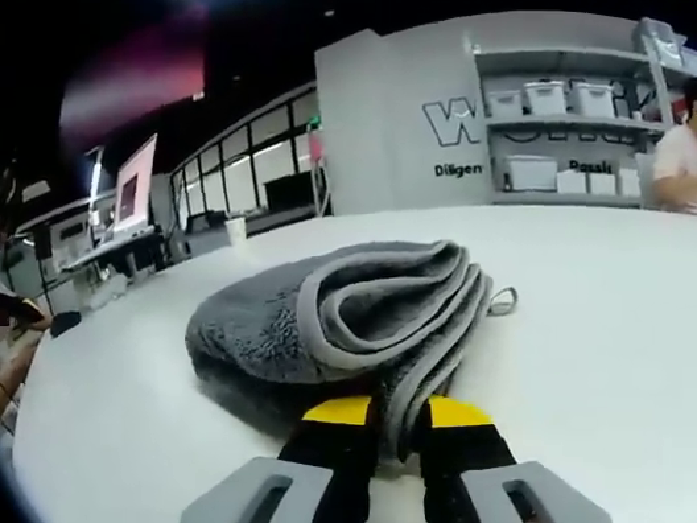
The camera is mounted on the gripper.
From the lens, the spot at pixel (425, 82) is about 228.4 cm away.
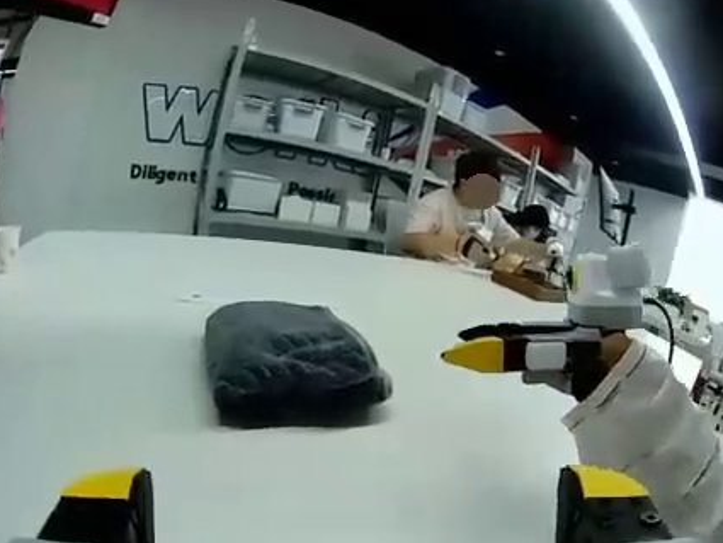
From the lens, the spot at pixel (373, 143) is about 333.1 cm away.
